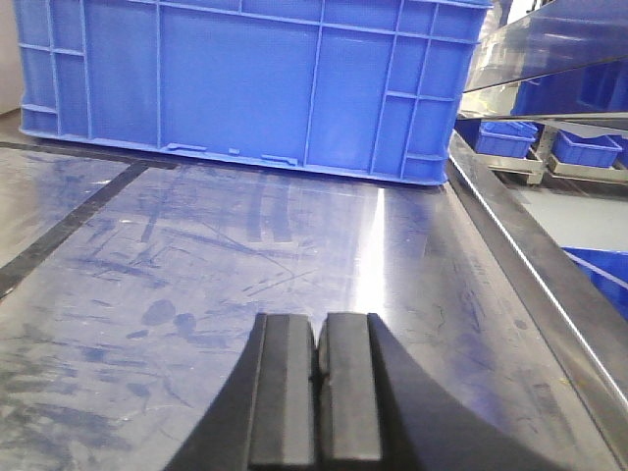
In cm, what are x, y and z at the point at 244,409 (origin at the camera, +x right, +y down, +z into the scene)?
(-1.1, 3.1, 8.1)

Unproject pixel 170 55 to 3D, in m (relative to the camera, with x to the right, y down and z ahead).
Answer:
(-0.128, -0.148, 0.434)

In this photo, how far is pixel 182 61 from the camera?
0.436m

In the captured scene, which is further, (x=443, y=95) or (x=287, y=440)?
(x=443, y=95)

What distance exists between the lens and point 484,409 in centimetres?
22.3

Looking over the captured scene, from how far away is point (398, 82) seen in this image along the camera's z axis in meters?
0.443

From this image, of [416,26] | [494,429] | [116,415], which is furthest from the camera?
[416,26]

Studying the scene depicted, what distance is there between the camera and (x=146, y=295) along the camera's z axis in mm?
270

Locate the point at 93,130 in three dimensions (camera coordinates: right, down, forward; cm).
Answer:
(-21.0, -8.7, 46.6)

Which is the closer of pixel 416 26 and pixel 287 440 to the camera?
pixel 287 440

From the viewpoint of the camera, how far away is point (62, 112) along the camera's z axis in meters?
0.458

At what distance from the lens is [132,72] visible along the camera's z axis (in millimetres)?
443

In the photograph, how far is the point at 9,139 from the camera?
44.7 cm

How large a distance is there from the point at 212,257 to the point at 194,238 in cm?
2.8

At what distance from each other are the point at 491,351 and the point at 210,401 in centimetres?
14.9

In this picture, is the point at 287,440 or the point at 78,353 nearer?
the point at 287,440

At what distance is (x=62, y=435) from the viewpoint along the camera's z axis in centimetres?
18.5

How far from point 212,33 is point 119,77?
9.7cm

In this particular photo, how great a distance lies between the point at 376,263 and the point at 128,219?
17.9cm

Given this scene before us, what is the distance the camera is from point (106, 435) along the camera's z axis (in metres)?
0.187

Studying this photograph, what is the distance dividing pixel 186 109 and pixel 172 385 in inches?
12.02

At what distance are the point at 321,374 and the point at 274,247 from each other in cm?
24.8

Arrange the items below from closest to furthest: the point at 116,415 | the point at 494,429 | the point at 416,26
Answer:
the point at 494,429 → the point at 116,415 → the point at 416,26
